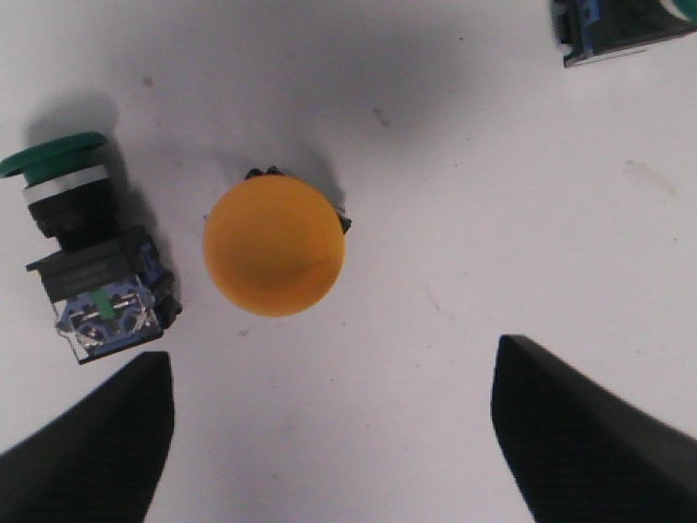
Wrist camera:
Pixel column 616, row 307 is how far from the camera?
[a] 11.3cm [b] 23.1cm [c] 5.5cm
b
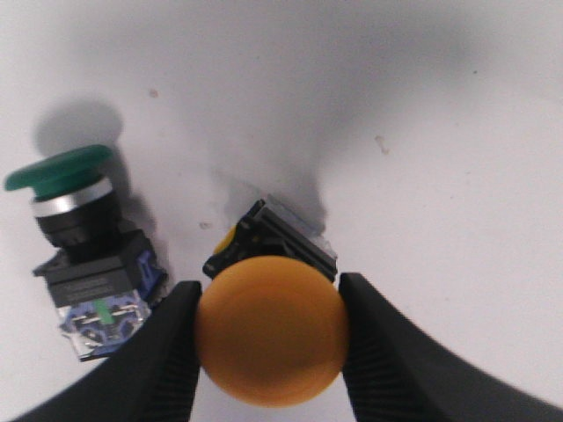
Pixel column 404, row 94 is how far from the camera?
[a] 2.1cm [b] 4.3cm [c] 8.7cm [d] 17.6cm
d
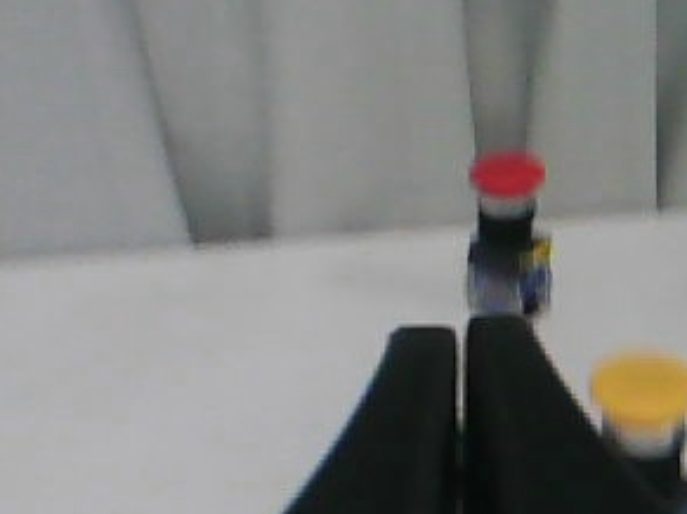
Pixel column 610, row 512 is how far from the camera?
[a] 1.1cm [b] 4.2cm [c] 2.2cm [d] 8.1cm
d
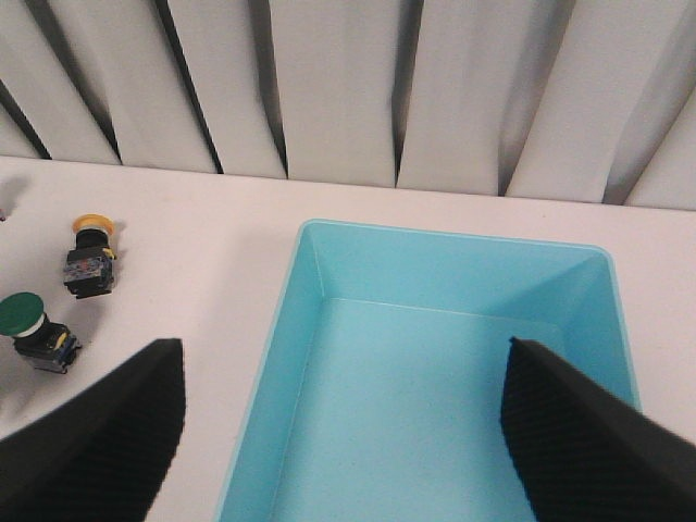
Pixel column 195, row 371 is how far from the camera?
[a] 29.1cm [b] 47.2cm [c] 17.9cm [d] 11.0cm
b
